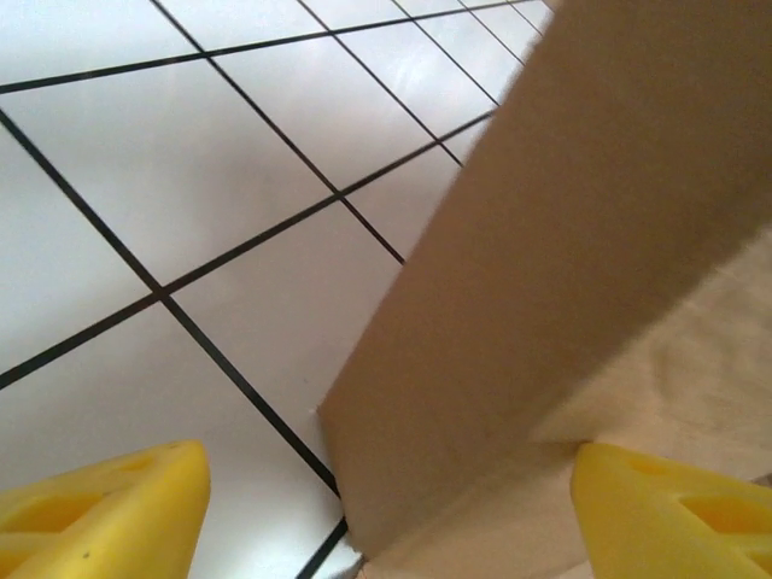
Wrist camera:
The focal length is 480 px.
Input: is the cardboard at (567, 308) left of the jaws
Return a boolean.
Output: false
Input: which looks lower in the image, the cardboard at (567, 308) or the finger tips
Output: the finger tips
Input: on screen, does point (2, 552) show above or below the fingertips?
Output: below
